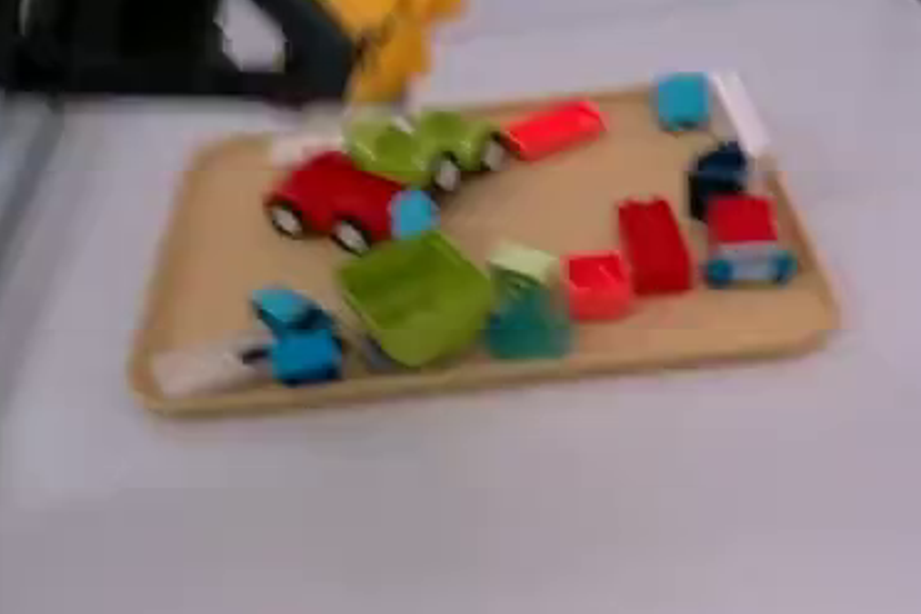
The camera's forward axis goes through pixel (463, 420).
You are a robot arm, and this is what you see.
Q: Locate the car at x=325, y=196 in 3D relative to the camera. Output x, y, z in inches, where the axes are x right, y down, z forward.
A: (-3.3, -5.3, 23.1)
